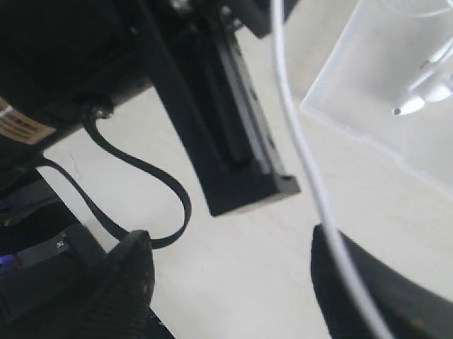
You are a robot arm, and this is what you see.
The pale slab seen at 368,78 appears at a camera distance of 21.4 cm.
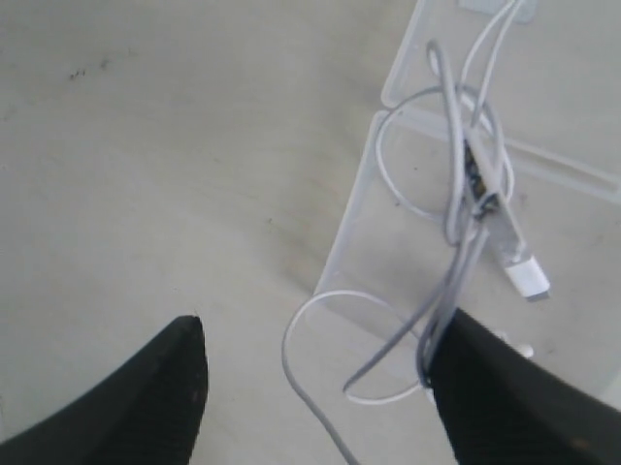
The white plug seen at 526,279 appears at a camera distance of 17.1 cm.
